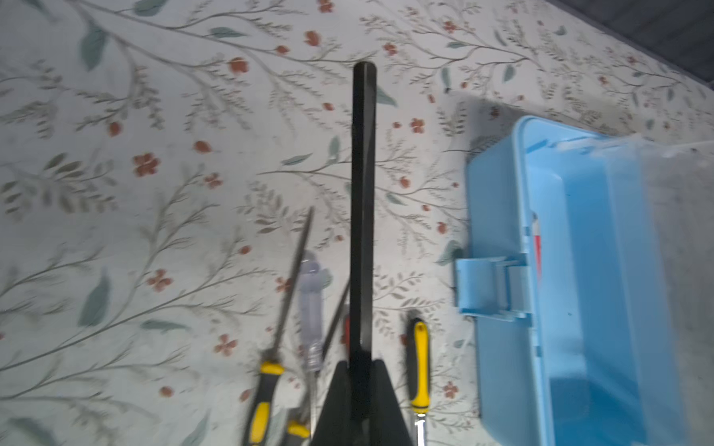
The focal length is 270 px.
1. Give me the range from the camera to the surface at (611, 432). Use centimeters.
25.3 cm
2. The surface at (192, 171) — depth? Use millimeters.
207 mm
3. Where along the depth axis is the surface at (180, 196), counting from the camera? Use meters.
0.202 m
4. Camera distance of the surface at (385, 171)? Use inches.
10.1 in
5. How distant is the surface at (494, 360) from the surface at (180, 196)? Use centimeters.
28.2 cm
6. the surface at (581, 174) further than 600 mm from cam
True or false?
false
